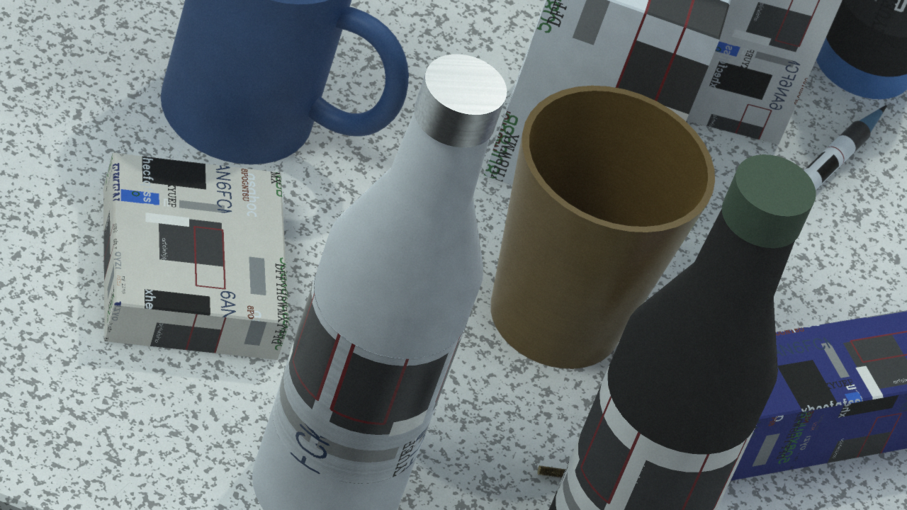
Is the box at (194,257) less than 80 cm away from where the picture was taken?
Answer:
no
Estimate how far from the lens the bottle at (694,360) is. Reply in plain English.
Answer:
I'd estimate 139 cm.
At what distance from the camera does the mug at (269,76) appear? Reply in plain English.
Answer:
It's roughly 158 cm from the lens.
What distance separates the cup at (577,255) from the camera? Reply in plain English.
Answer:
The depth is 152 cm.
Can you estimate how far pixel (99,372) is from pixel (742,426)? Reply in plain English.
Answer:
About 27 cm apart.
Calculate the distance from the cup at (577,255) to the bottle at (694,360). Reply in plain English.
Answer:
Roughly 15 cm in a straight line.
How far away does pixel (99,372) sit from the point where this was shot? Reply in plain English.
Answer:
About 152 cm.
